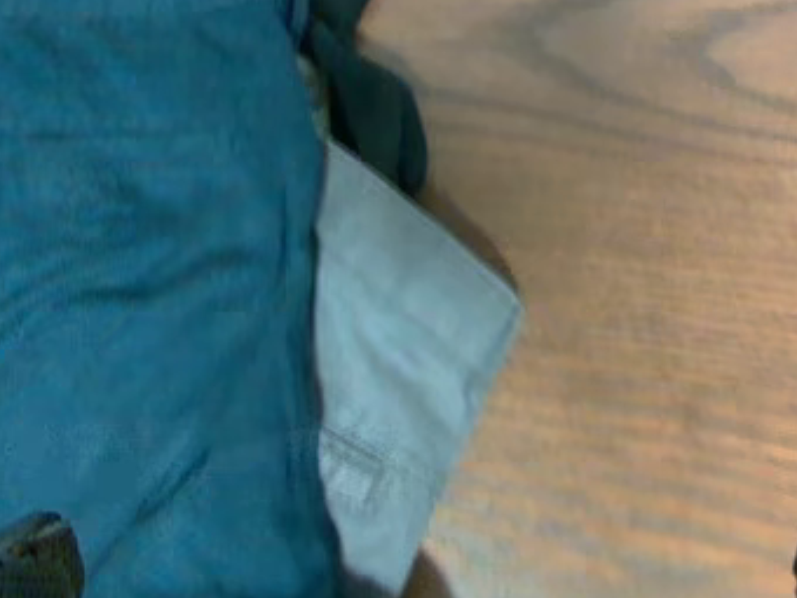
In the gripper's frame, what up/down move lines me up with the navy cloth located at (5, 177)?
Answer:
Move 0.026 m down.
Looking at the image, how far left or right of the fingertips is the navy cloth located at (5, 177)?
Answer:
From here, 0.181 m left.
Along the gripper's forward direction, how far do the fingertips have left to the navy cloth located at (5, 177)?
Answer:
Something like 0.231 m.
